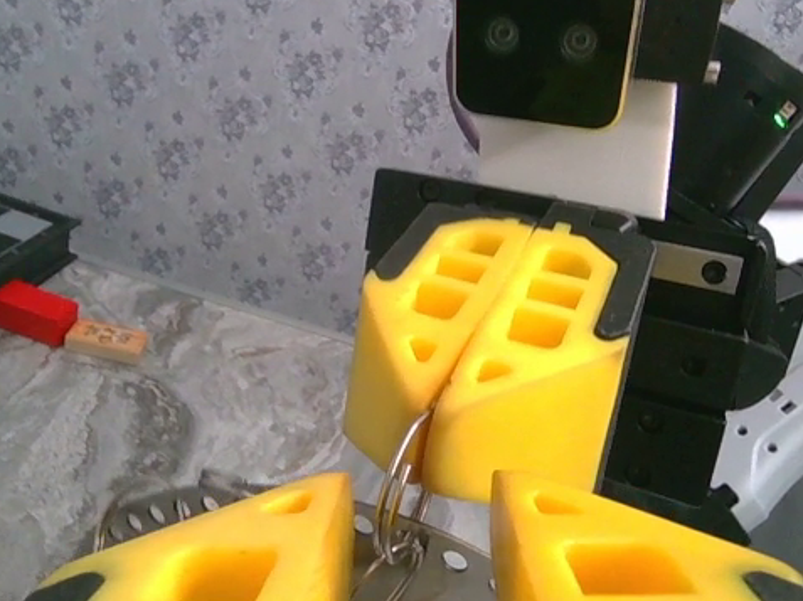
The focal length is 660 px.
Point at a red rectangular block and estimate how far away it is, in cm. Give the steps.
Pixel: (41, 315)
Opposite edges: (23, 335), (41, 289)
Size in the image = sqrt((41 - 23)**2 + (335 - 289)**2) = 49 px
Actual size ~ 3.9 cm
Distance = focal length * actual size / size in the image = 660 * 3.9 / 49 = 52.5 cm
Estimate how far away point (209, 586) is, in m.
0.073
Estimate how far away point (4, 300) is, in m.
0.532
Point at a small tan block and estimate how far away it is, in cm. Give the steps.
Pixel: (105, 340)
Opposite edges: (69, 333), (145, 350)
Size in the image = sqrt((145 - 69)**2 + (350 - 333)**2) = 78 px
Actual size ~ 6.2 cm
Distance = focal length * actual size / size in the image = 660 * 6.2 / 78 = 52.5 cm
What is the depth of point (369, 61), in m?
0.632
